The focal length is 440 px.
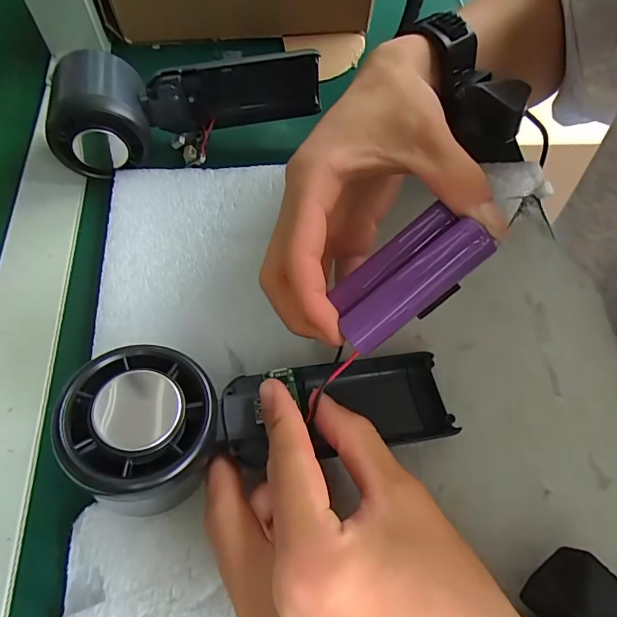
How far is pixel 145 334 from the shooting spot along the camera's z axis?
22.6cm

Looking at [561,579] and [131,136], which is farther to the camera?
[131,136]

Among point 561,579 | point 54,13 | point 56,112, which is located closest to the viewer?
point 561,579

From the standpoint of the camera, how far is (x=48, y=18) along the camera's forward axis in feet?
1.004

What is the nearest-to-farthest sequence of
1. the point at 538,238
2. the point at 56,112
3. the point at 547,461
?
the point at 547,461 → the point at 56,112 → the point at 538,238

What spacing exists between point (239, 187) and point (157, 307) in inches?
3.61

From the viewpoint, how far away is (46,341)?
0.231 metres

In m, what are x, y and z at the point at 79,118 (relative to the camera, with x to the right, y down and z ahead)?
(-0.127, -0.105, 0.241)

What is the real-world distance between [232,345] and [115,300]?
2.72 inches

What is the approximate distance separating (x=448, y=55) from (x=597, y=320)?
0.550 feet

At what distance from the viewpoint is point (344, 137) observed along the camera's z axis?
0.593ft

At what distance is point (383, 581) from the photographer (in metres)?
0.122

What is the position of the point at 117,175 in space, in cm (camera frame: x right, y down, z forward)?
(-11.9, -8.3, 27.0)

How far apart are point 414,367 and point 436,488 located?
0.189 ft

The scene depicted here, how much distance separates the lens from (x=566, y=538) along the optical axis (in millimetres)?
196

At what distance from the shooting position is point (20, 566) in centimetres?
19.0

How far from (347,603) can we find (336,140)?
0.162 m

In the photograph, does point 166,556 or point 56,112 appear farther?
point 56,112

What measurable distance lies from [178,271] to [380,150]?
0.428ft

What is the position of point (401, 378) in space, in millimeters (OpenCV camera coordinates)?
(46, 35, 218)

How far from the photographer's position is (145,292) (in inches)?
9.37

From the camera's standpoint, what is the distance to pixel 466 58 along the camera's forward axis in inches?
9.66

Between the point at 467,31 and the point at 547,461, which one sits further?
the point at 467,31
